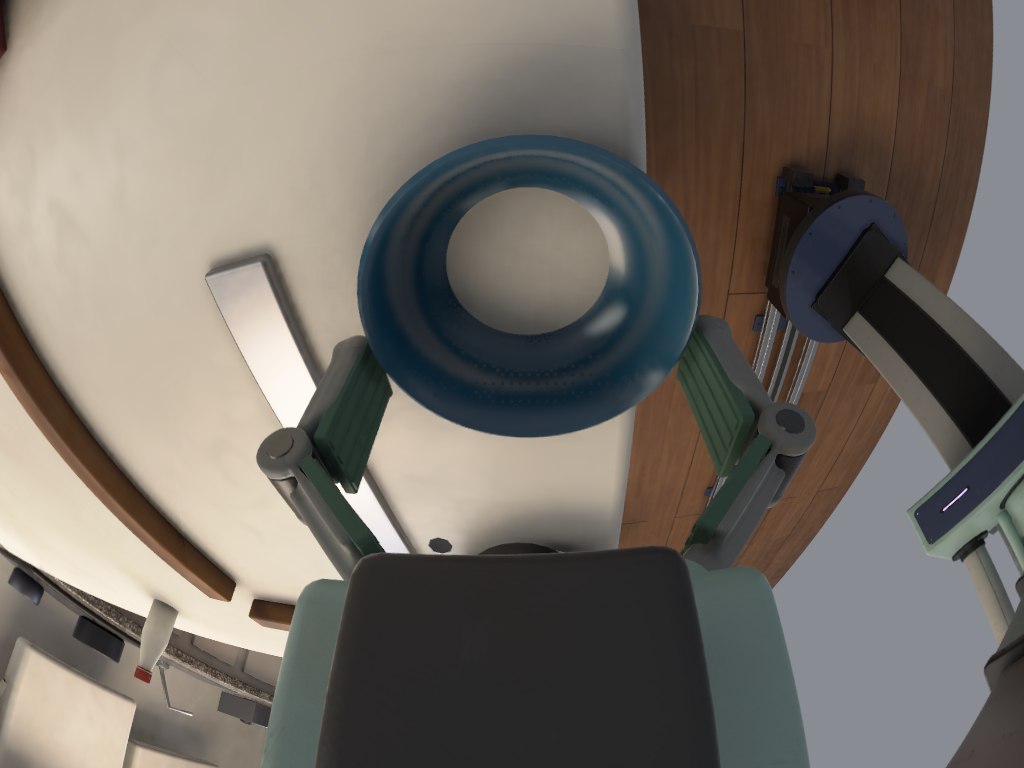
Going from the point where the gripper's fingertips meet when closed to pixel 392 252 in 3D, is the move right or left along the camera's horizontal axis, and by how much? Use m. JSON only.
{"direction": "left", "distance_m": 0.038}

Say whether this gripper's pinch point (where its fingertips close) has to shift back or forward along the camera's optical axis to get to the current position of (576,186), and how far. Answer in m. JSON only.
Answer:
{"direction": "back", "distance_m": 0.023}

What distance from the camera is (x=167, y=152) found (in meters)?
0.10

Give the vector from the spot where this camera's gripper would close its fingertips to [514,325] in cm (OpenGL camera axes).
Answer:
(-0.5, 1.0, -1.0)

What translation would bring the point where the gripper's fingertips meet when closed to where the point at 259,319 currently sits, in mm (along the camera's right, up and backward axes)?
(-97, 14, -2)

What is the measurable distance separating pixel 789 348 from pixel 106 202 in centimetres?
158.6

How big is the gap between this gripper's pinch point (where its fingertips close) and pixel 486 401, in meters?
0.02

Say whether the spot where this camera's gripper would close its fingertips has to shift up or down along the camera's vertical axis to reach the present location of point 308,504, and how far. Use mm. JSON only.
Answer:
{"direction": "down", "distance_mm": 37}

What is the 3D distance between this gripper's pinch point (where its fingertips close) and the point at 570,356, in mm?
18

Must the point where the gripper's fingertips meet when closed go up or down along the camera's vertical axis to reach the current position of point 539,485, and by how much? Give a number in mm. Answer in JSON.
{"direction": "down", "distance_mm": 58}

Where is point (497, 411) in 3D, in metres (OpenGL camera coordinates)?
(-0.005, -0.009, -0.139)

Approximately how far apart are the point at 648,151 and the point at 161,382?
107.4cm

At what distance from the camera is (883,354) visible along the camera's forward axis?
2.580ft

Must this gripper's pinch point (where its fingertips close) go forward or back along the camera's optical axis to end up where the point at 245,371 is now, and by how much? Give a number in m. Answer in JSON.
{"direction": "forward", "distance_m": 0.023}

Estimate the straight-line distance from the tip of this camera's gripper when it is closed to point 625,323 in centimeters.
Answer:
3.2

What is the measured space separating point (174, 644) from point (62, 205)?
2.40 m

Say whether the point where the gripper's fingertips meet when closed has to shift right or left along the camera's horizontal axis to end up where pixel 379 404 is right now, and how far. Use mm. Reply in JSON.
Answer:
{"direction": "left", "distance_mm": 48}

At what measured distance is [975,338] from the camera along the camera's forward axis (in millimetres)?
540

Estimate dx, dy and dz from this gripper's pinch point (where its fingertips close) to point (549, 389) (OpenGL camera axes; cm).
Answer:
(0.6, -1.1, -0.8)

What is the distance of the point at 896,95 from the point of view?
695 millimetres
